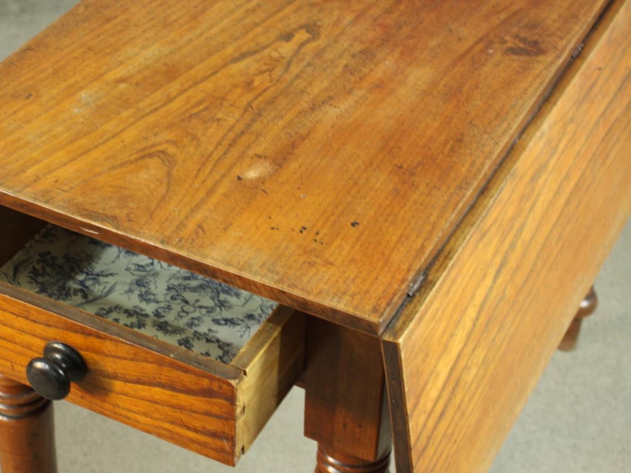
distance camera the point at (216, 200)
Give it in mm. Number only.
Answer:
1888
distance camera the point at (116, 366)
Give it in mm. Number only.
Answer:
1879
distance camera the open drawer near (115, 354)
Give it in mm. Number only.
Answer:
1867
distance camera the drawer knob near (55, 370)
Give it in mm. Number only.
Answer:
1883
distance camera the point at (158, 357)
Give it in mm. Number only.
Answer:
1835
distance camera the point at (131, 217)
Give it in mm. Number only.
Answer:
1861
